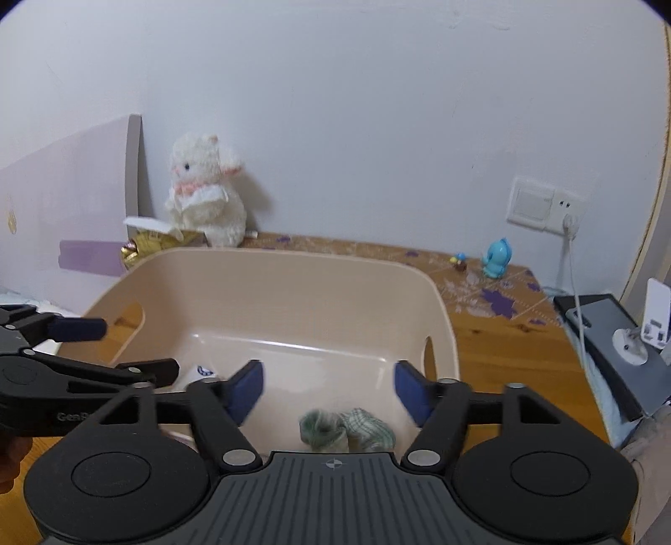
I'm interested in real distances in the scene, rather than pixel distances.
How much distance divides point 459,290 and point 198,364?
0.385m

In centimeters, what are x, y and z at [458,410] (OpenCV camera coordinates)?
(3.3, 3.1, 7.6)

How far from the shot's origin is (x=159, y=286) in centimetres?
30.7

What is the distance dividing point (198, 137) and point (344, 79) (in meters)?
0.267

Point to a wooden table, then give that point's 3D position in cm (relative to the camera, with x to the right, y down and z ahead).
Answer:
[503,348], at (21.8, 7.0, 35.8)

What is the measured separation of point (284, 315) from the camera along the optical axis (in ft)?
1.088

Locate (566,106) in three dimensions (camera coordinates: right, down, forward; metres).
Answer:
(0.414, -0.336, 0.367)

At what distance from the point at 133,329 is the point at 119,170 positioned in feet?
1.311

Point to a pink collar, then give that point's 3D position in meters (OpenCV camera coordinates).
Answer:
(186, 188), at (-0.256, -0.182, 0.474)

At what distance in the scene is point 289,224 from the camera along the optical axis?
0.610 meters

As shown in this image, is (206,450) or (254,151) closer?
(206,450)

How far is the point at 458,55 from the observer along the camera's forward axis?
1.232 ft

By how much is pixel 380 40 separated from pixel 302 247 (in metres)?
0.404

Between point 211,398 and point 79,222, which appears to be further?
point 79,222

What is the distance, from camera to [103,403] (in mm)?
103

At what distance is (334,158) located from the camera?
0.523 m

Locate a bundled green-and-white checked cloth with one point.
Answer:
(347, 430)

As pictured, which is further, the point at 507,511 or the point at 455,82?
the point at 455,82

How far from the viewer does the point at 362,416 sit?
23.9 centimetres

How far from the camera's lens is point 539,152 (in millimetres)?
432
